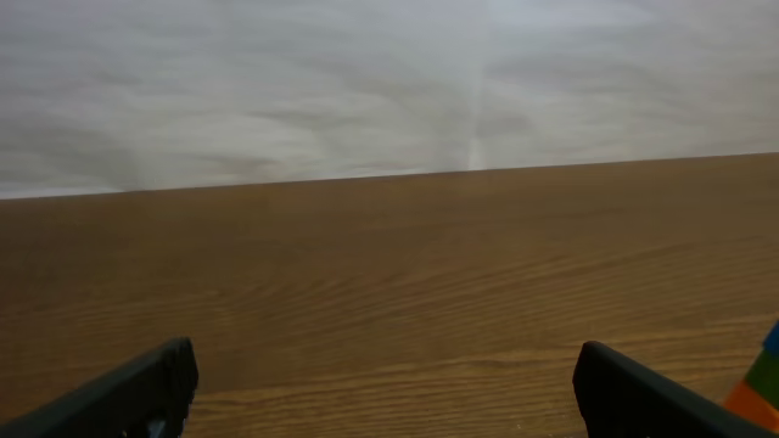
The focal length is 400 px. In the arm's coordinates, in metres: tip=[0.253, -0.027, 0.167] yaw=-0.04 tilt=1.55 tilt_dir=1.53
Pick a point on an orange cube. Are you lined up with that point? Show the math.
Orange cube: pixel (750, 404)
Going straight down, the gripper lands: below the image
Gap right in the image: about 0.203 m
Gap up in the image: about 0.092 m
Image right, in the arm's axes = (cos(yaw), sin(yaw)) = (cos(-0.04), sin(-0.04)) = (0.999, -0.040)
Image up, in the arm's axes = (-sin(yaw), cos(yaw)) = (0.040, 0.999)
Move = gap right * image right + gap up * image up = 0.203 * (0.999, -0.040) + 0.092 * (0.040, 0.999) = (0.206, 0.084) m
New position = tip + move = (0.253, -0.027) + (0.206, 0.084) = (0.459, 0.057) m
Length of the move = sqrt(0.206^2 + 0.084^2) = 0.222 m
Lined up (within 0.02 m)? 0.222 >= 0.02, so no
